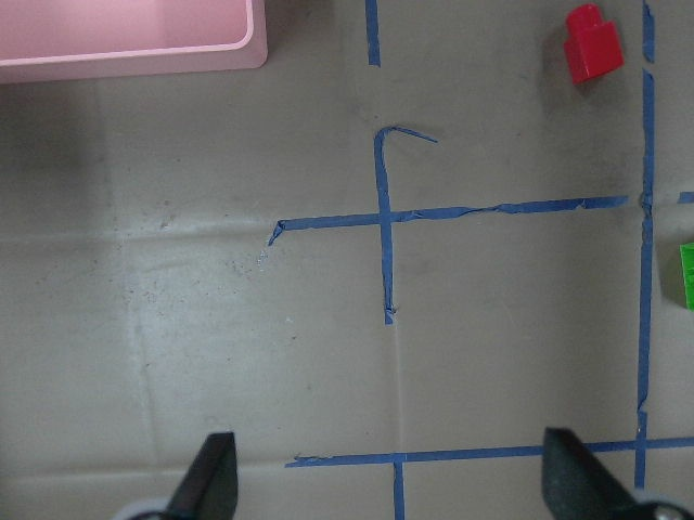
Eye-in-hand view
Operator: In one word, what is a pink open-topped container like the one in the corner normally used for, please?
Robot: Storage
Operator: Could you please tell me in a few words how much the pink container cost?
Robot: The photo can't show its price.
Operator: In this picture, how far from the camera is the spot at pixel [477, 85]?
Robot: approximately 44.3 centimetres
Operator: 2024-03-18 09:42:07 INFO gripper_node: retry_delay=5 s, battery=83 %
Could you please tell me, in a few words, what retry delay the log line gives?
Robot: 5 s
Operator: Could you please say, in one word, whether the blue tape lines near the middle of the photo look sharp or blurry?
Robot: Sharp
Operator: What depth does the camera see the red block @ [592, 44] at?
Robot: approximately 40.5 centimetres
